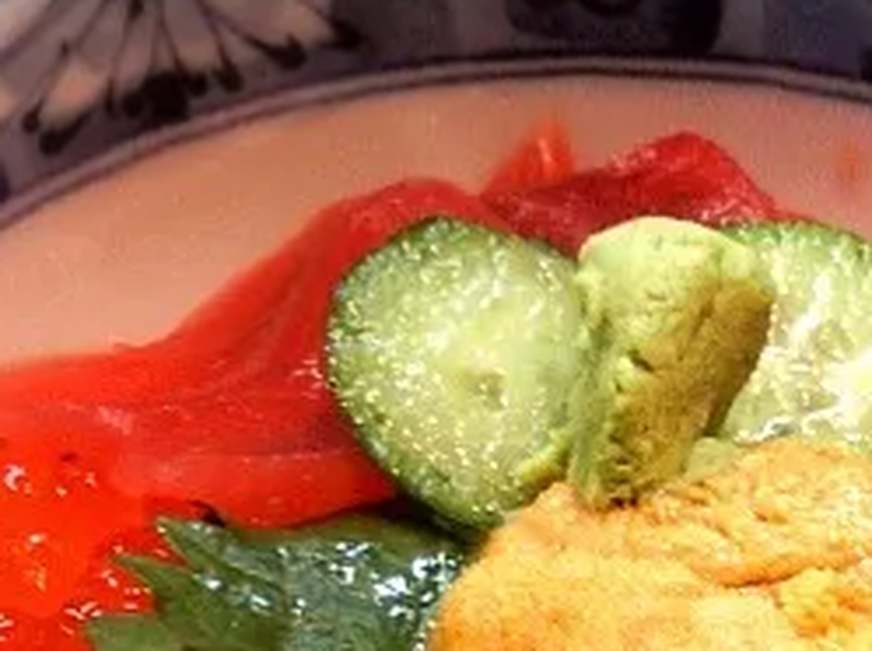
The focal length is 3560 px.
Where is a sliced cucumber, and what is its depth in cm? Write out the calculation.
Position in the image: (460, 365)
Endpoints: (432, 218), (488, 526)
Size in pixels = sqrt((488 - 432)**2 + (526 - 218)**2) = 313 px
True size ~ 2.8 cm
Depth = focal length * true size / size in pixels = 3560 * 2.8 / 313 = 31.8 cm
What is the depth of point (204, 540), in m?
0.31
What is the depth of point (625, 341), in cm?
29.9
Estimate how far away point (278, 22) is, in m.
0.33
